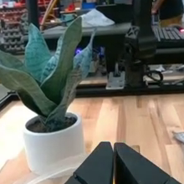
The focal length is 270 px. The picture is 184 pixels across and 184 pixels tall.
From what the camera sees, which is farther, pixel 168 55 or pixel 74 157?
pixel 168 55

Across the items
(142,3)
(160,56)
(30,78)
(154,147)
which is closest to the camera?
(30,78)

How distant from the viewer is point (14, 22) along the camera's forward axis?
13.944ft

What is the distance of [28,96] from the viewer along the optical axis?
38.5 centimetres

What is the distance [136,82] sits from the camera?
2.441 feet

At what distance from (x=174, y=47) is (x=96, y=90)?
0.403m

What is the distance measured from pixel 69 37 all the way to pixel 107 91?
0.385 metres

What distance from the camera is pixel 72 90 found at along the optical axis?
398 mm

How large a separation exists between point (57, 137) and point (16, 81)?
0.100m

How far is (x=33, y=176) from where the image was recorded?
0.380 m

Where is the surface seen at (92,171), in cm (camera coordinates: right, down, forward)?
(0.0, 2.3, 7.6)

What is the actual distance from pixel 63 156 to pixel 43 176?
1.58 inches

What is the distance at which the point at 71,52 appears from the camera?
0.373m

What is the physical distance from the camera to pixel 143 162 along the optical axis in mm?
83

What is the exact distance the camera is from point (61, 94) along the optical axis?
401 millimetres

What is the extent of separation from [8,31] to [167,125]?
3.957m

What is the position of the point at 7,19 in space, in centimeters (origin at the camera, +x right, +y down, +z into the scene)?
(-134.2, -115.0, 435.6)

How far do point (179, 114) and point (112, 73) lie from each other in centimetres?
30.5

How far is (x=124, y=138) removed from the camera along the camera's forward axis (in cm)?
50.2

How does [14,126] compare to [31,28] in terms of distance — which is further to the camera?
[14,126]

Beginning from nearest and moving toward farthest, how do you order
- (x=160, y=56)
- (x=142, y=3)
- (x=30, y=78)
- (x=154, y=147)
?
(x=30, y=78) < (x=154, y=147) < (x=142, y=3) < (x=160, y=56)

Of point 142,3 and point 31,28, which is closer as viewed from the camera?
point 31,28

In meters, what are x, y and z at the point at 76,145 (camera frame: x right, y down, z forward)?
(-0.023, 0.080, 0.405)
